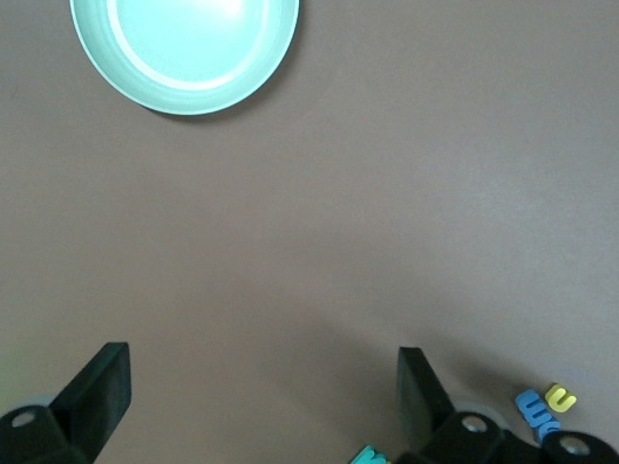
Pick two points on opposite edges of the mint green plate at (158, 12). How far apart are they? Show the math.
Physical size: about 19.7 cm
Opposite edges: (72, 12), (298, 12)
Size in the image = 298 - 72 = 226 px
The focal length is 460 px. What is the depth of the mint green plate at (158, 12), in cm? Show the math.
Distance = focal length * physical size / size in the image = 460 * 19.7 / 226 = 40.1 cm
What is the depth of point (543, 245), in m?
0.438
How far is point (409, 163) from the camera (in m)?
0.429
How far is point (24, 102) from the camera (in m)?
0.435
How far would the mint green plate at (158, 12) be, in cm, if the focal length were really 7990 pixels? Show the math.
Distance = focal length * physical size / size in the image = 7990 * 19.7 / 226 = 696.5 cm
